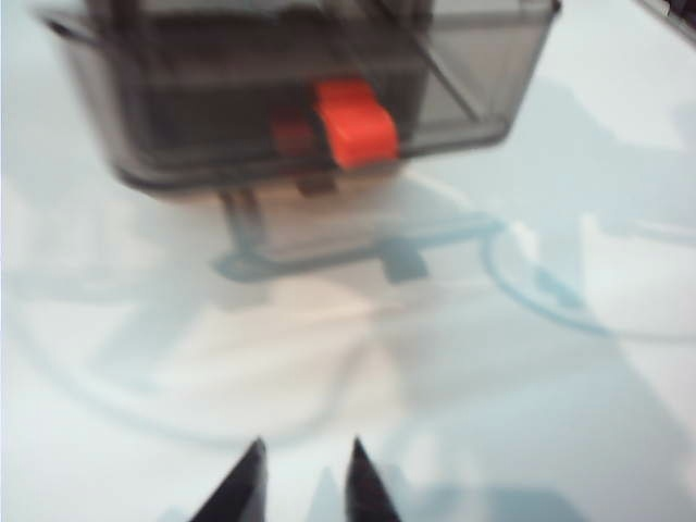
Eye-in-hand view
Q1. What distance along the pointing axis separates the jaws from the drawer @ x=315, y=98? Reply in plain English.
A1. Depth-wise, along the approach, the drawer @ x=315, y=98 lies in front of the fingers by 8.3 centimeters.

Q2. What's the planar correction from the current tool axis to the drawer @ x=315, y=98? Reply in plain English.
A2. The sideways and vertical offset from the gripper's axis to the drawer @ x=315, y=98 is 0.4 centimeters to the left and 5.1 centimeters up.

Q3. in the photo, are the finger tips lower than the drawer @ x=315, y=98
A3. Yes.

